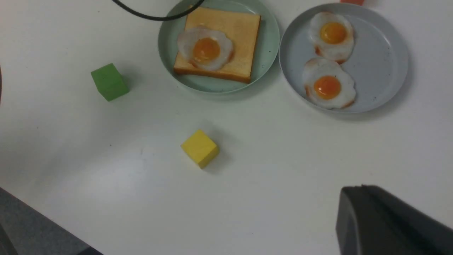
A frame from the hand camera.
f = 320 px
Hey, how wide's the green block @ (112, 88) (mm)? No need to be exact. Number only.
38
Hey, how wide's the egg @ (205, 45) (mm)? No need to be exact. Number only.
86
Hey, how wide's the yellow block @ (199, 146) (mm)? No need to be exact. Number only.
43
